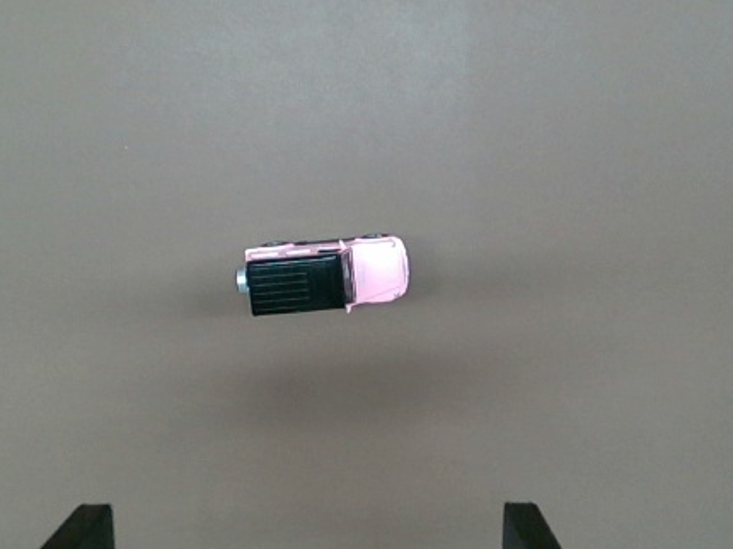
> Along the tool's pointing axis, how far past the tip is the jeep located at column 323, row 277 (centimetres)? Answer in a sentence.
I'd say 32.7 cm.
> Looking at the wrist camera feed, what's the up/down separation between the jeep located at column 323, row 277 and the gripper's pointing line (centimetres)? Answer in a sentence.
Jog 2.6 cm up.
